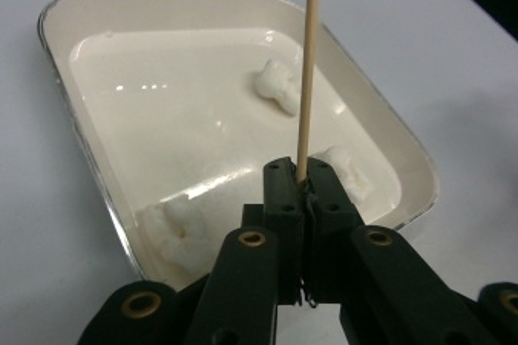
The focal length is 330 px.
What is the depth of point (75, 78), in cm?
13.6
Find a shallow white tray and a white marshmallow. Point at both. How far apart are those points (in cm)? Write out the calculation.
Shallow white tray: at (158, 55), depth ≈ 16.1 cm
White marshmallow: at (276, 86), depth ≈ 16.3 cm
Offset in the image plane ≈ 5.9 cm
Depth offset = 16.3 - 16.1 = 0.2 cm
Distance = √(offset in the image plane² + depth offset²) = √(5.9² + 0.2²) = 5.9 cm
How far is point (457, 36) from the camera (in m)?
0.330
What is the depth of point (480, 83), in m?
0.291
